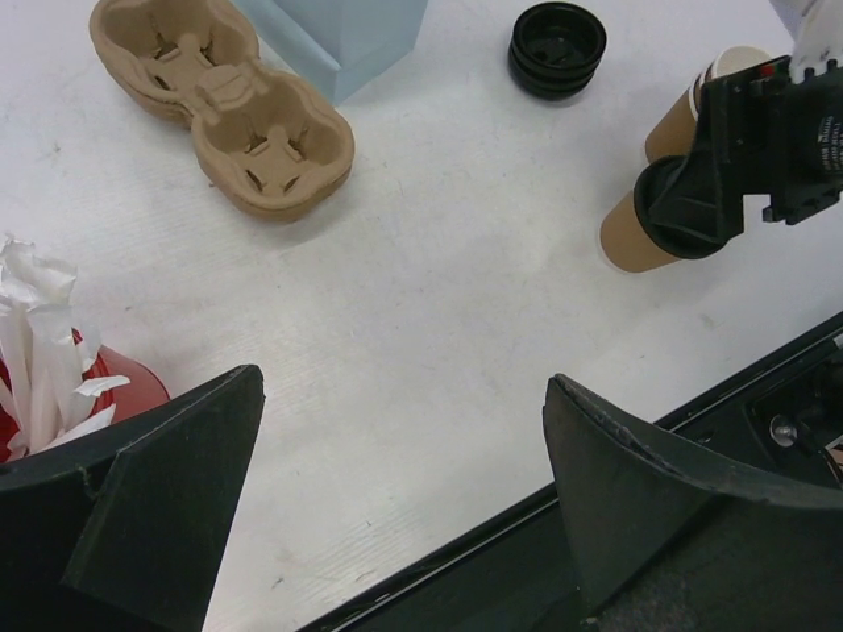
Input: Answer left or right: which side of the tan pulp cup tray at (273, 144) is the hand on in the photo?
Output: right
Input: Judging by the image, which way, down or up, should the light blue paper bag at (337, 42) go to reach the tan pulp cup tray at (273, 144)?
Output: down
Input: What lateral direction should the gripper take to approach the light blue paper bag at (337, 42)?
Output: left
